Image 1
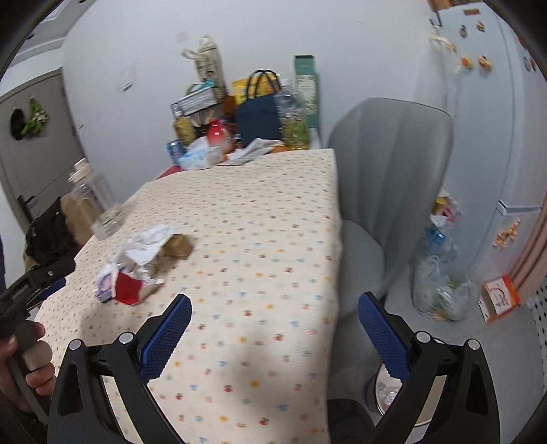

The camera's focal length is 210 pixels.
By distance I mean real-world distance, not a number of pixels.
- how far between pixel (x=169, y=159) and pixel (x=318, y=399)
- roughly 1383 mm
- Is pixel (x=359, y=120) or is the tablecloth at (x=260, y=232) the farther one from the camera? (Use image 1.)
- pixel (x=359, y=120)
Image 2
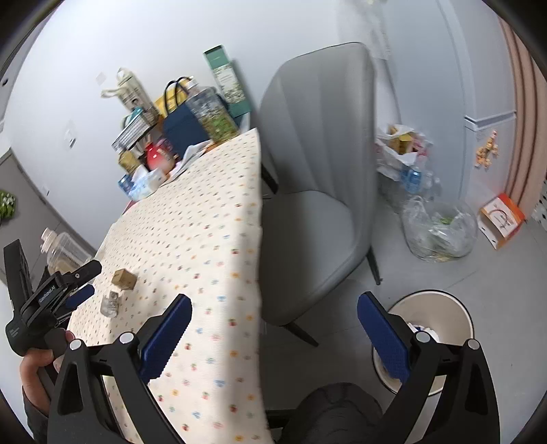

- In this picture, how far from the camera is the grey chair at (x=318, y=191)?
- roughly 717 mm
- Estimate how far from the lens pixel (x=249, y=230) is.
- roughly 282 mm
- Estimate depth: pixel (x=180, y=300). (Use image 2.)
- roughly 99 mm
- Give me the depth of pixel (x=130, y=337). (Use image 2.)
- roughly 63 mm
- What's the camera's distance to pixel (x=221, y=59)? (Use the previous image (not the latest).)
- roughly 747 mm
